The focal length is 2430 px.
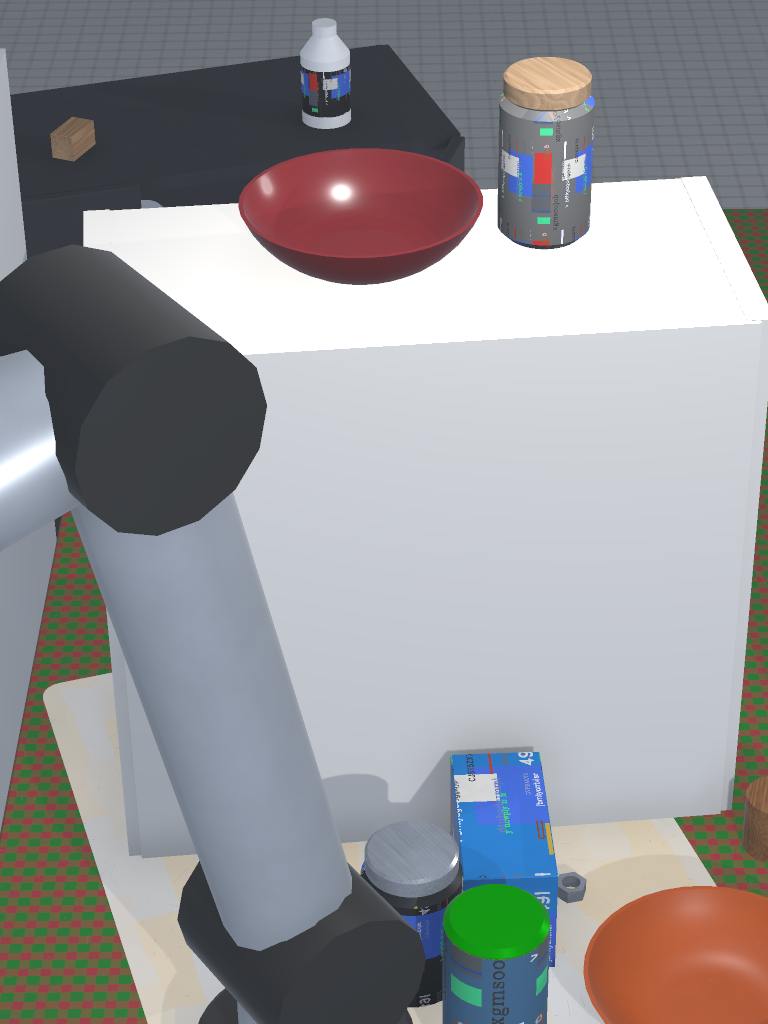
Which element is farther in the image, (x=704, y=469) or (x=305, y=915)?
(x=704, y=469)

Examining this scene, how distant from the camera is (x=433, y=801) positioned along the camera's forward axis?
172.2 centimetres

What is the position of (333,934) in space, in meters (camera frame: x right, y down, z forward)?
(-0.029, 0.246, 1.415)

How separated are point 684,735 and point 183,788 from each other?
482mm

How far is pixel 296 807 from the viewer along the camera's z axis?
136.9 cm

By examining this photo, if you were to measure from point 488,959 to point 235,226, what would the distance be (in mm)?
525

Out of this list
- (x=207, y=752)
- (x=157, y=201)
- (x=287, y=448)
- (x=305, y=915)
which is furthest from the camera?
(x=157, y=201)

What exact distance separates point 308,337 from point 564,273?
0.184m

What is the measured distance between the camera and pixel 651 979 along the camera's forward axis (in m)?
1.611

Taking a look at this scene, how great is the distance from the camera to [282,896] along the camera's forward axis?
4.595ft

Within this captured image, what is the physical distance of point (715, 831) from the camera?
174.1cm

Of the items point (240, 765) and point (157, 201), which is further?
point (157, 201)

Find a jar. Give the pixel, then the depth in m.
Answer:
[545,152], 1.572 m

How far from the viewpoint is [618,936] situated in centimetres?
161.3

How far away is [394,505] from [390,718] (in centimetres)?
17.6

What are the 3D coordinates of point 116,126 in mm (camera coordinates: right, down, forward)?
(-332, -479, 3017)

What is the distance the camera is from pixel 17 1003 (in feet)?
5.271

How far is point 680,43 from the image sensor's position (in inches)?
207.44
